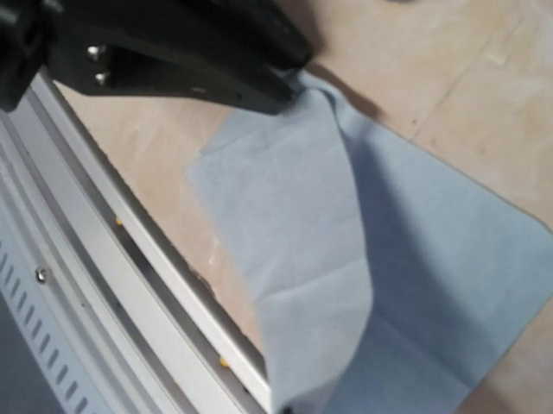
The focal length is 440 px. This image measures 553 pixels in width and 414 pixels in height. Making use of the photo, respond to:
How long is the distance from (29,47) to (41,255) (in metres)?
0.161

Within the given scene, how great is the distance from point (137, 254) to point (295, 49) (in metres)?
0.118

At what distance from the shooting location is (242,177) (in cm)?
16.7

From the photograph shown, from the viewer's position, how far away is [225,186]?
0.561 ft

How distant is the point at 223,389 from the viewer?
0.173m

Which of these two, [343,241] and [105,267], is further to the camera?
[105,267]

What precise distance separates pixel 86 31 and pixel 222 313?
0.115 m

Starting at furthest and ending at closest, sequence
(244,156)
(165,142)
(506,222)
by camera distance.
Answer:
(165,142)
(244,156)
(506,222)

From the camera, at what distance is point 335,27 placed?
0.491 ft

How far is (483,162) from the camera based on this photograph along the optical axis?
0.411ft

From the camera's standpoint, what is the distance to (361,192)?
14.5 centimetres

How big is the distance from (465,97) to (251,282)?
0.098 m

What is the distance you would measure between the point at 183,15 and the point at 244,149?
61mm

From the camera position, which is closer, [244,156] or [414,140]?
[414,140]

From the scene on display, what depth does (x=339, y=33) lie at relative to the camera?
149 mm

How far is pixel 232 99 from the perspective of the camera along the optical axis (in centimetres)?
14.7

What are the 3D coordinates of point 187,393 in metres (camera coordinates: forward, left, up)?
(0.182, 0.037, -0.081)

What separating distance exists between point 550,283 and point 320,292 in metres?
0.070

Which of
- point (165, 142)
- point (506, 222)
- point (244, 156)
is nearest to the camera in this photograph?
point (506, 222)

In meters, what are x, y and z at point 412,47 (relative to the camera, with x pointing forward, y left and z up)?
(0.136, -0.046, 0.053)

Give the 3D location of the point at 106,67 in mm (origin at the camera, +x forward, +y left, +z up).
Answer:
(140, 56, 47)

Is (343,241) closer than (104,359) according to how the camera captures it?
Yes

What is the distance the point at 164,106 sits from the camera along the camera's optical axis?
19.0 centimetres
